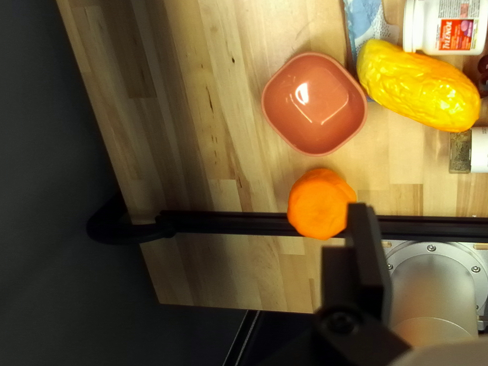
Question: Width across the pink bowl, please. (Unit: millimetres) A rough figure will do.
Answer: 92 millimetres

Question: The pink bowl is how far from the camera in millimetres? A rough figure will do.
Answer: 514 millimetres

